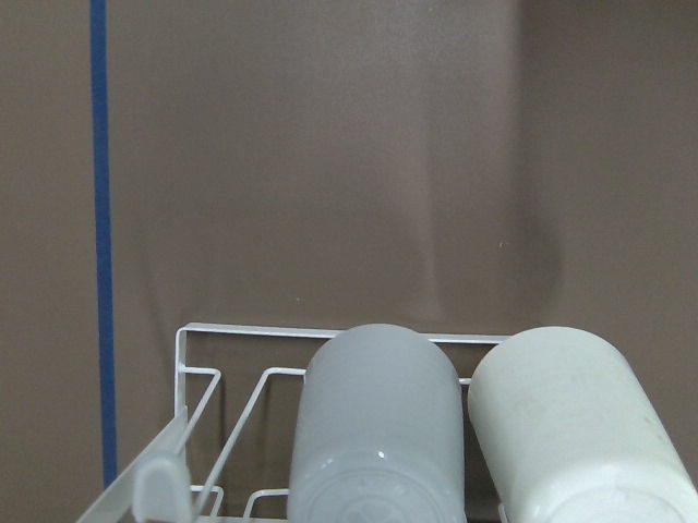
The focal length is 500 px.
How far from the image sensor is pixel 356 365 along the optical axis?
0.20 m

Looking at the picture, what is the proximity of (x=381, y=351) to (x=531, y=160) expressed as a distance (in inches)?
6.56

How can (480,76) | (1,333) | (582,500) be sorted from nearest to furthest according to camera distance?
(582,500)
(480,76)
(1,333)

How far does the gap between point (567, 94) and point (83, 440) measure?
14.87 inches

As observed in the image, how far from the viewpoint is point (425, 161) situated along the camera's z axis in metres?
0.31

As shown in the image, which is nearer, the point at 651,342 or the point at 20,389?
the point at 651,342

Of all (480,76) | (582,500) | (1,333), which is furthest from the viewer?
(1,333)

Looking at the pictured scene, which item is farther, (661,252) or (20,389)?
(20,389)

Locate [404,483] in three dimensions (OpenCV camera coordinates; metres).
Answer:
(0.017, 0.070, 0.158)

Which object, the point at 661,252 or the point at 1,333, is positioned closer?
the point at 661,252

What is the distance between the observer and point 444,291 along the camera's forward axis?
313 millimetres

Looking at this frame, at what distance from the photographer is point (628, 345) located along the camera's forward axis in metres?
0.31

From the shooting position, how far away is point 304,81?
1.002 ft

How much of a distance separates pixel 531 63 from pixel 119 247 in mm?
277

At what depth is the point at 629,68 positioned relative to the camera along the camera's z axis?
0.972 feet

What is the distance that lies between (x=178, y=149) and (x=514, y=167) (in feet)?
0.68

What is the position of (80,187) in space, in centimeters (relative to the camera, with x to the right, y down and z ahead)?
(-17.0, -4.5, 31.8)

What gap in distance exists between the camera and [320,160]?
310 millimetres

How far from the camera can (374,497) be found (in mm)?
159

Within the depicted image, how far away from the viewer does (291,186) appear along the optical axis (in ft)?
1.02

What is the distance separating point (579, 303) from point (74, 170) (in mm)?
325

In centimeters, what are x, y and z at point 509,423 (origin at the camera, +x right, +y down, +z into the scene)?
(6.0, 6.1, 18.9)

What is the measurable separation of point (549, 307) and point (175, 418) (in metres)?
0.24
